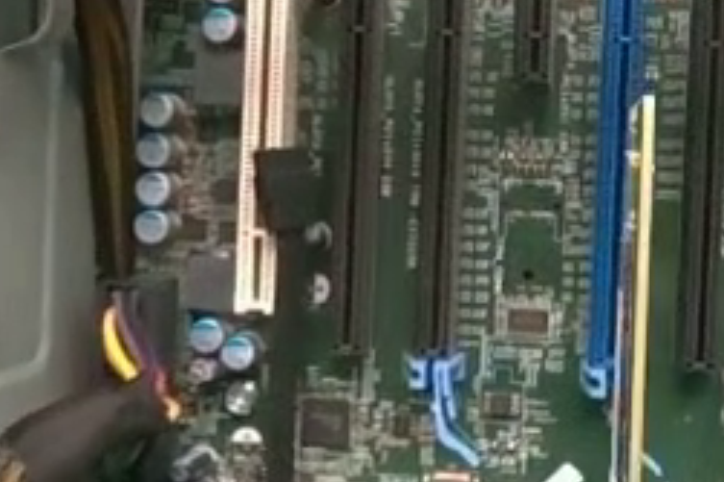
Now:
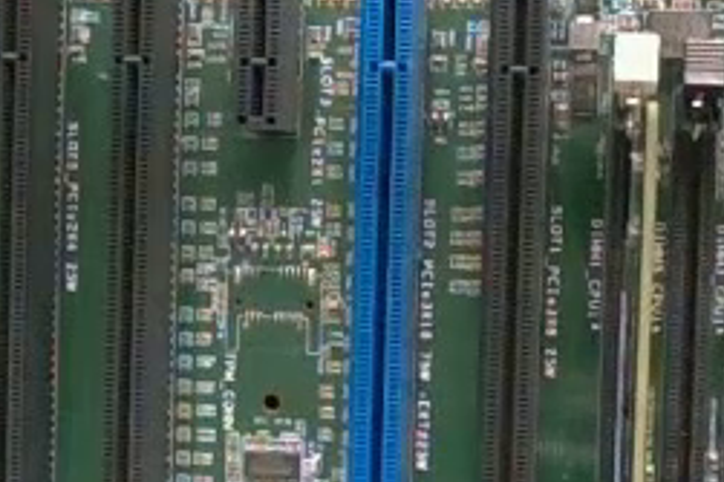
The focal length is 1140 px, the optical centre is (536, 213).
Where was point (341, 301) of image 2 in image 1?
[580, 204]
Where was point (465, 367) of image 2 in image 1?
[668, 250]
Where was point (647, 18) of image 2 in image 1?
out of view
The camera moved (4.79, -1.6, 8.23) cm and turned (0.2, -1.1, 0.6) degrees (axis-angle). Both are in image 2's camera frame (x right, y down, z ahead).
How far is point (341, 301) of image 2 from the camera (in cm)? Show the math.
Same point in image 1: (580, 204)
Lens distortion: small
With the camera's turn undone = (580, 204) rotated by (-0.2, 1.1, -0.6) degrees = (602, 207)
Parallax in x = 602 - 341 = 261 px
Pixels from centre = 602 - 536 = 66 px
Depth = (focal length * move right - pixels from centre * move ahead) / parallax = (1140 * 4.79 - 66 * 8.23) / 261 = (5460.6 - 543.18) / 261 = 4917.42 / 261 = 18.8 cm
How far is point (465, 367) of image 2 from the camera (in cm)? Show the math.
Same point in image 1: (668, 250)
Lens distortion: small
With the camera's turn undone = (668, 250) rotated by (-0.2, 1.1, -0.6) degrees = (691, 253)
Parallax in x = 691 - 465 = 226 px
Pixels from centre = 691 - 536 = 155 px
Depth = (focal length * move right - pixels from centre * move ahead) / parallax = (1140 * 4.79 - 155 * 8.23) / 226 = (5460.6 - 1275.65) / 226 = 4184.95 / 226 = 18.5 cm
